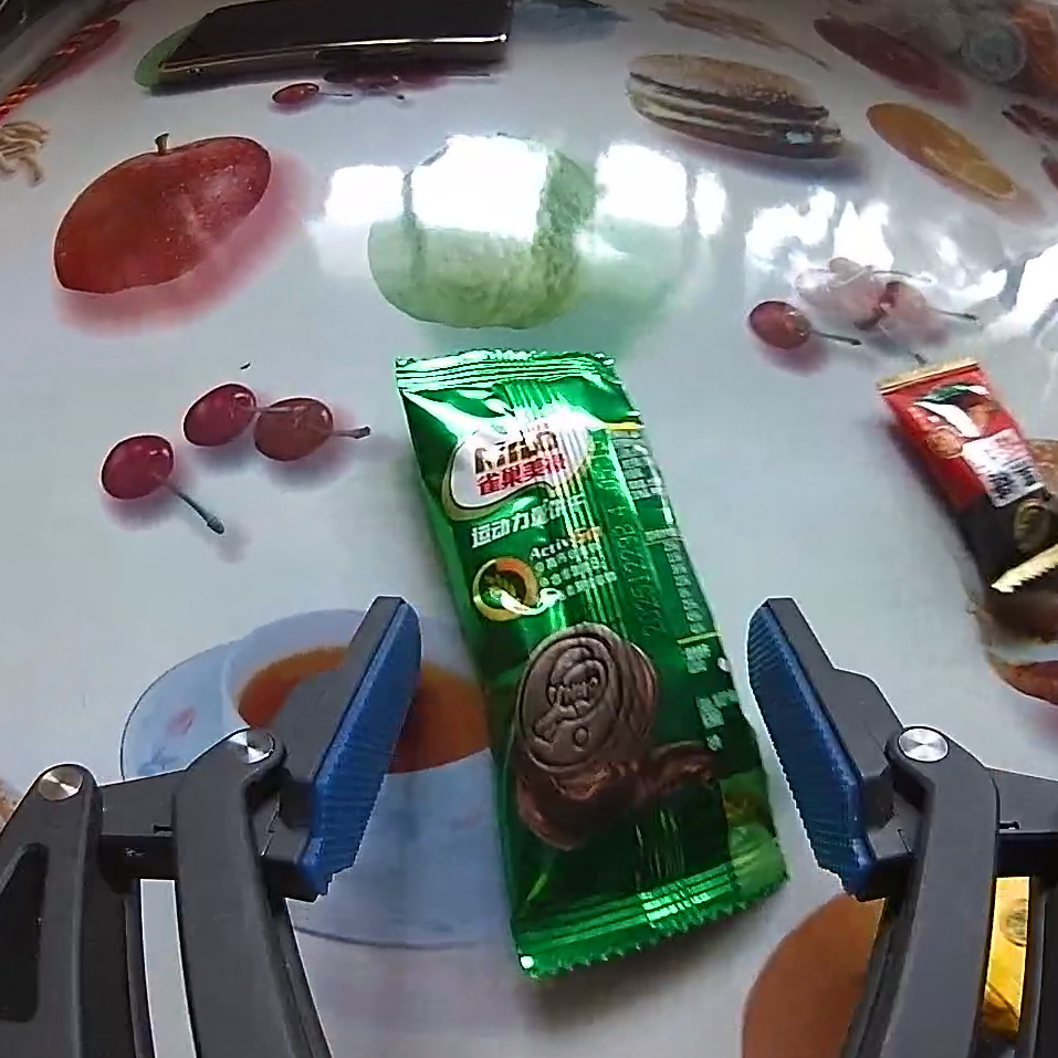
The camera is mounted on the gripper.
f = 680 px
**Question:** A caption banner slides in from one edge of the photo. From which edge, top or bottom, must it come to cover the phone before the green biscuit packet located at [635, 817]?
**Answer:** Top.

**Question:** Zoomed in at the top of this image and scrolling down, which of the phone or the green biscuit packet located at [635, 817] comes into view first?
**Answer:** The phone.

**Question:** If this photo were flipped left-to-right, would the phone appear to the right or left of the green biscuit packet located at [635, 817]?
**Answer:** Right.

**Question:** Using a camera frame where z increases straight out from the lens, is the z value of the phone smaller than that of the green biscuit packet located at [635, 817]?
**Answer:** No.

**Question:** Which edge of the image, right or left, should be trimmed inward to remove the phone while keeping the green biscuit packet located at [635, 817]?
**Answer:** Left.

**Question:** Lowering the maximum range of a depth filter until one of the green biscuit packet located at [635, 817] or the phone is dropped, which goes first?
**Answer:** The phone.

